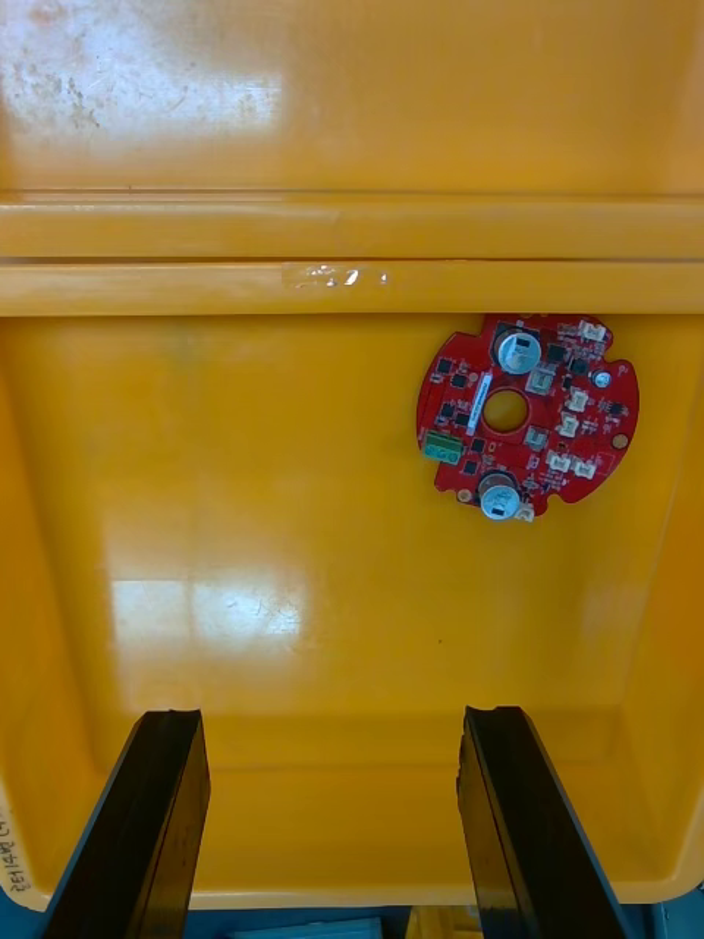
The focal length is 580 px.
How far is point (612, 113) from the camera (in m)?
0.21
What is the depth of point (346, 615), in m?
0.30
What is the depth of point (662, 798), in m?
0.29
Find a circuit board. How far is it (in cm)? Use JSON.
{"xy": [525, 415], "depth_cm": 24.8}
